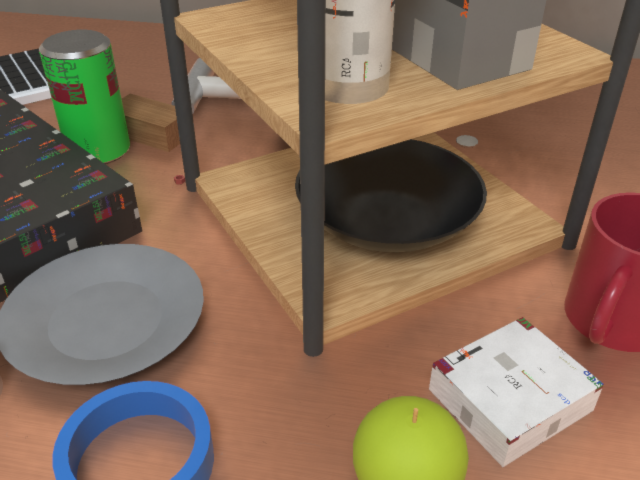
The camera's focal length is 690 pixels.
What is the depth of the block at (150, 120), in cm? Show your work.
True size ~ 5.0 cm
Endpoints: (144, 144), (156, 101)
Apparent size = sqrt((156 - 144)**2 + (144 - 101)**2) = 45 px
Depth = focal length * true size / apparent size = 690 * 5.0 / 45 = 76.7 cm
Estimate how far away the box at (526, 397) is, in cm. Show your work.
True size ~ 7.8 cm
Endpoints: (473, 342), (558, 431)
Apparent size = sqrt((558 - 473)**2 + (431 - 342)**2) = 123 px
Depth = focal length * true size / apparent size = 690 * 7.8 / 123 = 43.8 cm
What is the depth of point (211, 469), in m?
0.431
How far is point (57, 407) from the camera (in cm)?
47.1
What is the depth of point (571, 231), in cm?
59.4
